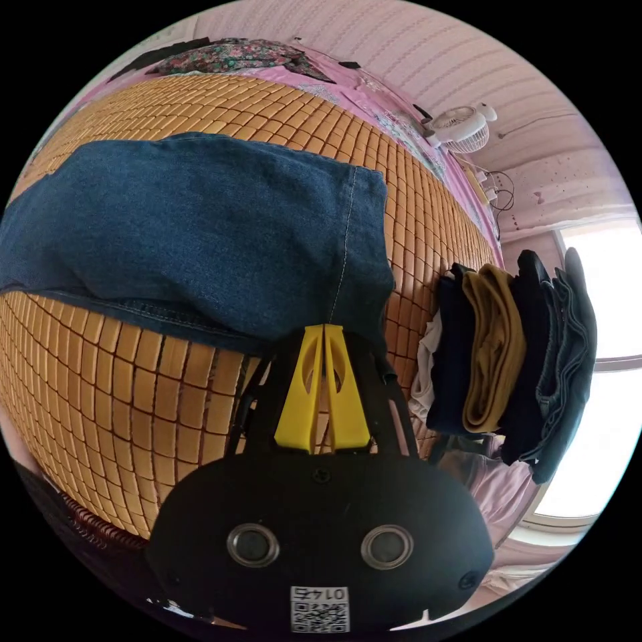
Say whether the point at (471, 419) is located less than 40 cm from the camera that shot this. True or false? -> true
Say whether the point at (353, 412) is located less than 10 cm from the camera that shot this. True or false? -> true
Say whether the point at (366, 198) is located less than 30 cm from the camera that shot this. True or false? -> true
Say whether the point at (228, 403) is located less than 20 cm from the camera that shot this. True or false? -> true
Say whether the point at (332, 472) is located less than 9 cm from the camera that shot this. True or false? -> true
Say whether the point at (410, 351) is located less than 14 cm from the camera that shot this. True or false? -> false
